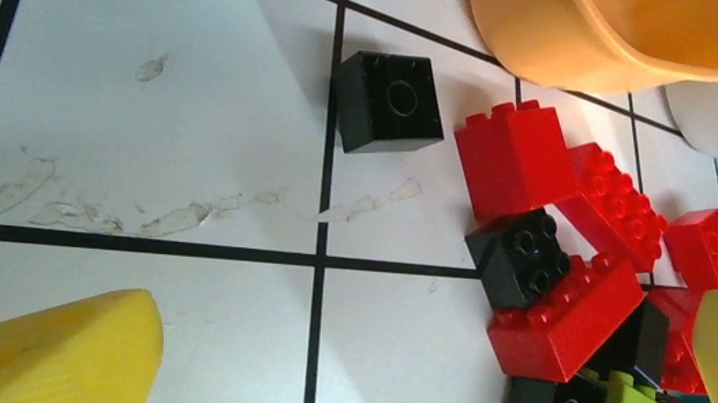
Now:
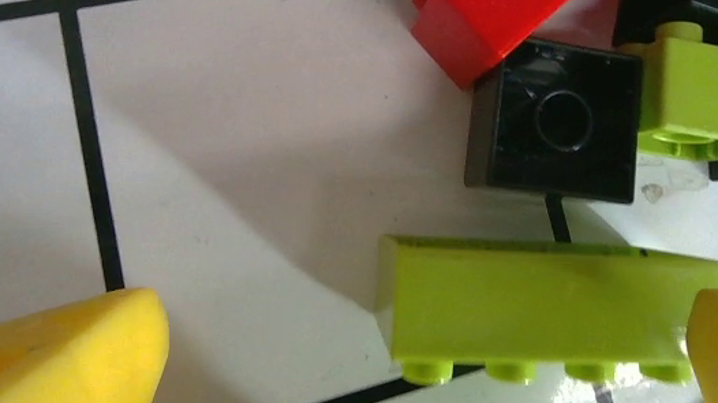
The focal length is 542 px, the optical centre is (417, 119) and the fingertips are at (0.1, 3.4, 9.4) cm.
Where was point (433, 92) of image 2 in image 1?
[490, 371]
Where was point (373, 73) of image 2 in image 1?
[464, 351]
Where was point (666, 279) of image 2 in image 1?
out of view
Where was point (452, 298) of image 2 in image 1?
out of view
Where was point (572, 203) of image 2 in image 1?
out of view
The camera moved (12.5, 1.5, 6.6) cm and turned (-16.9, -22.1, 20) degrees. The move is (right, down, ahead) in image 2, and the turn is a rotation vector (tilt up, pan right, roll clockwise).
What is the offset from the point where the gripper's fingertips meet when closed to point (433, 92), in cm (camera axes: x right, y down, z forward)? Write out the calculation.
In image 1: (490, 371)
Lens distortion: small
Corrected for the turn = (490, 371) rotated by (16.9, 22.1, -20) degrees = (772, 141)
Parallax in x = 772 - 433 = 339 px
Pixels from centre = 772 - 417 = 355 px
Depth = (focal length * move right - pixels from centre * move ahead) / parallax = (542 * 12.5 - 355 * 6.6) / 339 = (6775 - 2343) / 339 = 4432 / 339 = 13.1 cm
Right of the camera = (x - centre x) * depth / focal length = (433 - 417) * 13.1 / 542 = 0.4 cm
Down from the camera = (y - centre y) * depth / focal length = (92 - 119) * 13.1 / 542 = -0.7 cm
Offset = (right, down, depth) - fingertips = (0.4, -0.7, 13.1) - (0.1, 3.4, 9.4) = (0.3, -4.1, 3.7) cm
Is that point where the fingertips would close? no
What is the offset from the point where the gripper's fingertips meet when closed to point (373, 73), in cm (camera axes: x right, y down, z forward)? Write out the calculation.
In image 1: (464, 351)
Lens distortion: small
Corrected for the turn = (464, 351) rotated by (16.9, 22.1, -20) degrees = (736, 129)
Parallax in x = 736 - 373 = 363 px
Pixels from centre = 736 - 417 = 319 px
Depth = (focal length * move right - pixels from centre * move ahead) / parallax = (542 * 12.5 - 319 * 6.6) / 363 = (6775 - 2105.4) / 363 = 4669.6 / 363 = 12.9 cm
Right of the camera = (x - centre x) * depth / focal length = (373 - 417) * 12.9 / 542 = -1.0 cm
Down from the camera = (y - centre y) * depth / focal length = (73 - 119) * 12.9 / 542 = -1.1 cm
Offset = (right, down, depth) - fingertips = (-1.0, -1.1, 12.9) - (0.1, 3.4, 9.4) = (-1.1, -4.5, 3.5) cm
Is that point where the fingertips would close? no
